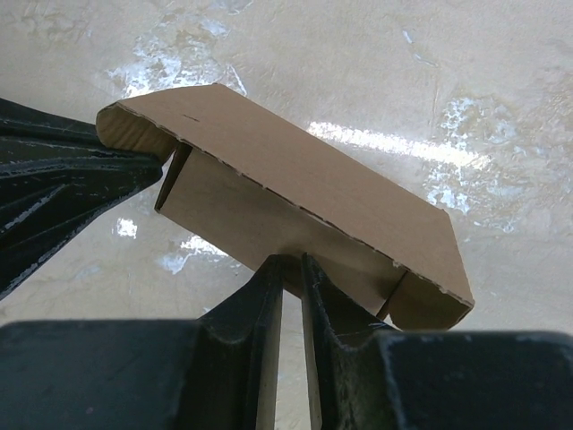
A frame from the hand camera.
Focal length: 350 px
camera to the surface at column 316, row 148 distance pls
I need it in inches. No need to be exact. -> 6 in
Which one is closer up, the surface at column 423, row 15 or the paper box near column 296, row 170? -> the paper box near column 296, row 170
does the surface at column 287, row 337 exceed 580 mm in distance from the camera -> no
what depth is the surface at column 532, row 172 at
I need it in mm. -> 230 mm
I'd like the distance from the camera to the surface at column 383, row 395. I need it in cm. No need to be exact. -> 3 cm
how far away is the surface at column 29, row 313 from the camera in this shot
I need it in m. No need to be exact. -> 0.28 m
